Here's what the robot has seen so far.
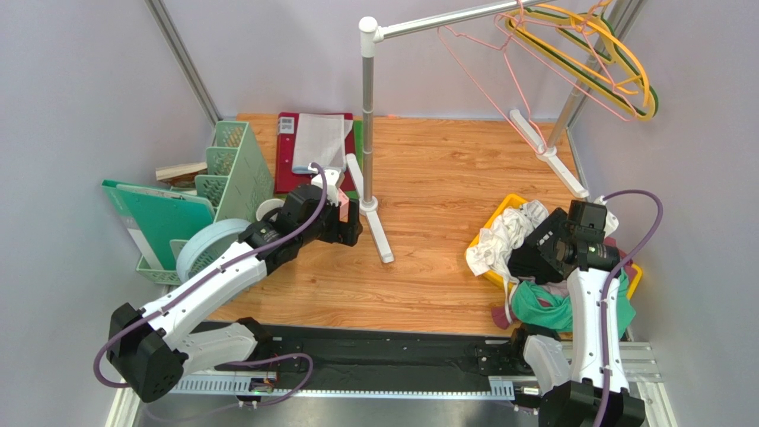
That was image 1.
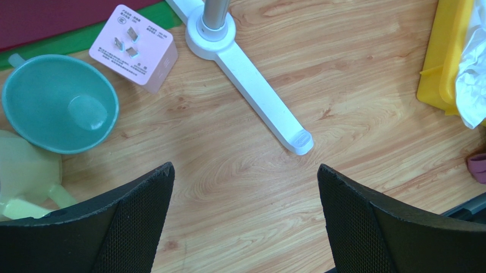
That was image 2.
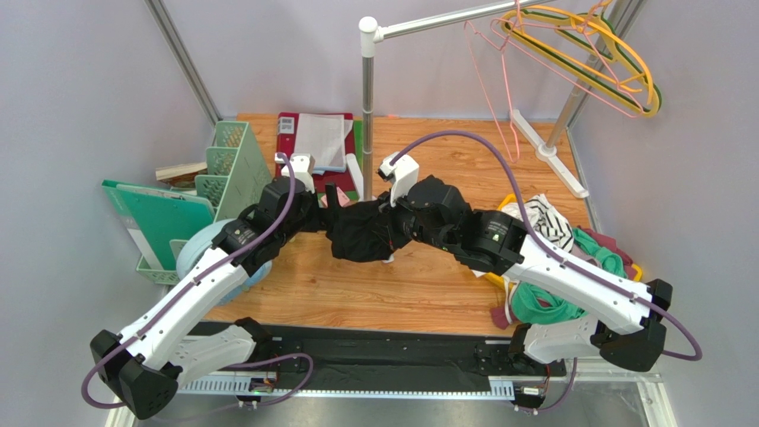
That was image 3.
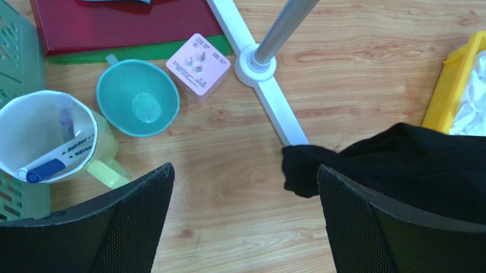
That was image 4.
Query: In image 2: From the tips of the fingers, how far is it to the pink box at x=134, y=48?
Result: 172mm
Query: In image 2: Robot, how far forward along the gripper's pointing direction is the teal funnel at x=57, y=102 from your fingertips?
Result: 114mm
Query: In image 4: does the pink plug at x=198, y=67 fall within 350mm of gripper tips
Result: yes
